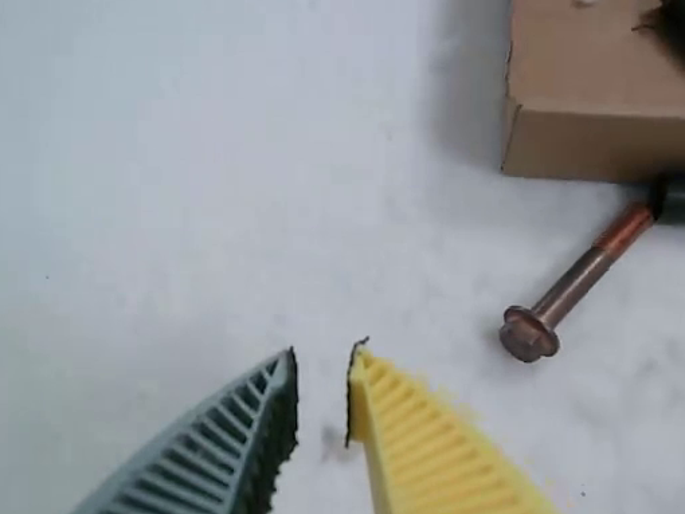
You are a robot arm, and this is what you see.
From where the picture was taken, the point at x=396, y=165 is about 26.4 cm away.
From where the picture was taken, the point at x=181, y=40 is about 33.1 cm away.
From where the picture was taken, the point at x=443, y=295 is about 23.1 cm away.
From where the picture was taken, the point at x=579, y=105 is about 20.3 cm away.
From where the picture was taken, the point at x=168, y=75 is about 32.0 cm away.
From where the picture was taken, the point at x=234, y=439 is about 10.2 cm away.
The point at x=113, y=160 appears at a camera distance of 29.9 cm.
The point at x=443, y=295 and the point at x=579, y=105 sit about 8.1 cm from each other.
